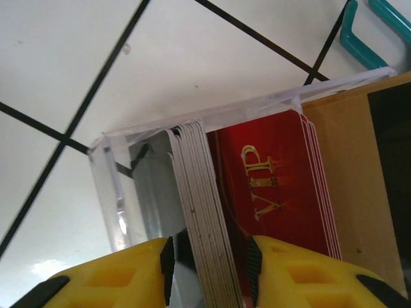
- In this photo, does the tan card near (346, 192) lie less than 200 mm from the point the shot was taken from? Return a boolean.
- true
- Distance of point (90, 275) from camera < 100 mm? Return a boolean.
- true
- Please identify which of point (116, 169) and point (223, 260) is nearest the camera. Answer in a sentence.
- That would be point (223, 260).
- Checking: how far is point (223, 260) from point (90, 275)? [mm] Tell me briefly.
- Looks like 39 mm.
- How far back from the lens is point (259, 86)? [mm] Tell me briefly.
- Looks like 142 mm.
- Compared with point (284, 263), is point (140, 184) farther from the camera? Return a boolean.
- true
